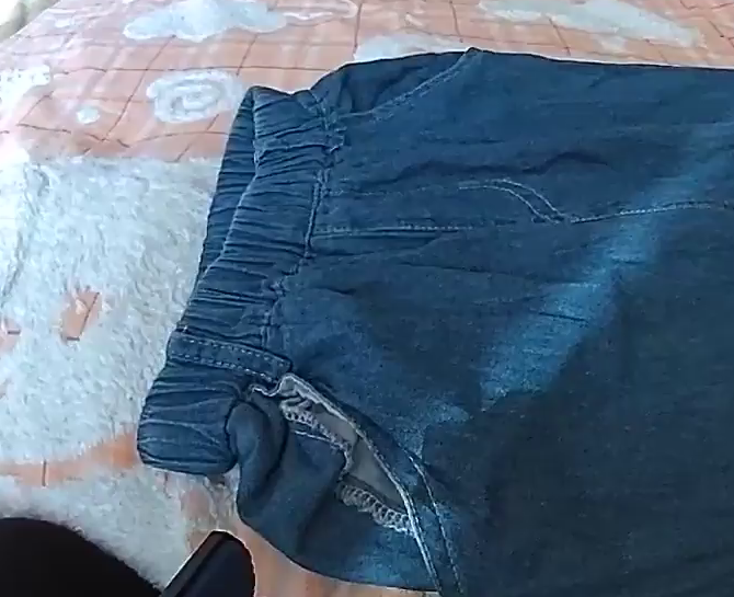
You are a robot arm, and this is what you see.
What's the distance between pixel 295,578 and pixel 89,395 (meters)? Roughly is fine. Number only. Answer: 0.11
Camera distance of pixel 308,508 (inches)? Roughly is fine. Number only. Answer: 8
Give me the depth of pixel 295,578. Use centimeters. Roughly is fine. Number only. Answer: 20
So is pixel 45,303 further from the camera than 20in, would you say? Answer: No.
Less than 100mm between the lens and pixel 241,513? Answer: No.
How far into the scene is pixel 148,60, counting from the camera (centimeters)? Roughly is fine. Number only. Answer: 46
